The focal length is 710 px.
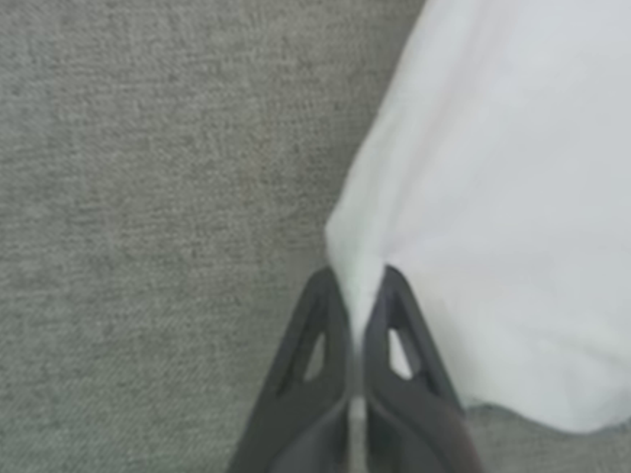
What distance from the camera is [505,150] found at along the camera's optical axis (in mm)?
122

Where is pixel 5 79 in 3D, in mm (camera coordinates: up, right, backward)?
(27, -54, -123)

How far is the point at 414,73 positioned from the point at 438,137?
11 mm

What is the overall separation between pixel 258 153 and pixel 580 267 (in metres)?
0.061

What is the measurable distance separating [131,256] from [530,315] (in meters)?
0.071

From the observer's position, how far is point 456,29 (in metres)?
0.118

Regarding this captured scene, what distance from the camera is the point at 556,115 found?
0.124m

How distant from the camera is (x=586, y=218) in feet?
0.409

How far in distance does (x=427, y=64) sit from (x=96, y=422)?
85 mm

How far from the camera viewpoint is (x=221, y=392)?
0.128m

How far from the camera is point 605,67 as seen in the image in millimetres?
127

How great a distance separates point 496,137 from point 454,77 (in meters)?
0.013

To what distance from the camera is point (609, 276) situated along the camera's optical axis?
0.125 meters

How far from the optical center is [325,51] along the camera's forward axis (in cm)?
13.0

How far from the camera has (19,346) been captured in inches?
4.85

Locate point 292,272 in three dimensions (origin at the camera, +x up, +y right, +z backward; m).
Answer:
(-0.006, -0.004, -0.129)

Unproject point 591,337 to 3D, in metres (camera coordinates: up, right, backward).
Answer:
(-0.018, 0.050, -0.126)

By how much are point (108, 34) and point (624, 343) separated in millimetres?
108
